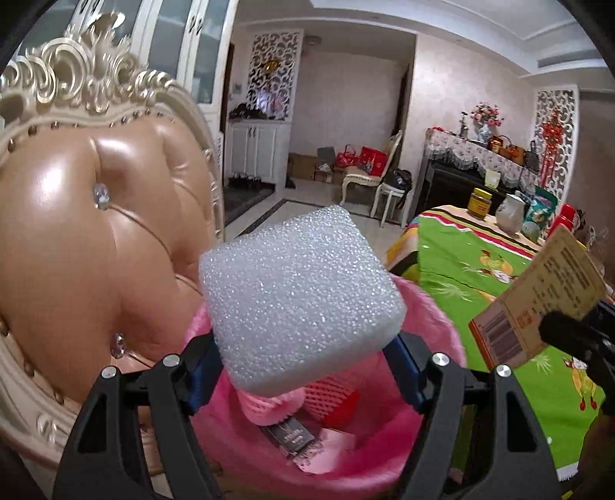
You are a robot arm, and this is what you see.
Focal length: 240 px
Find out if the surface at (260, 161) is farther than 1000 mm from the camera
yes

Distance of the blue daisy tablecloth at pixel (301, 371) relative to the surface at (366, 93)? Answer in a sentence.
I can't answer that: there isn't a blue daisy tablecloth in the photo.

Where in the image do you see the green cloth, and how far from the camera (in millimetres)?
(497, 289), 324 mm

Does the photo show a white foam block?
yes

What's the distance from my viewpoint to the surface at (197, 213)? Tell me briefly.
Roughly 303 mm from the viewpoint.

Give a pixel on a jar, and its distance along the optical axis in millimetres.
(481, 202), 715 mm

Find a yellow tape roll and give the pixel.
I can't see the yellow tape roll here.

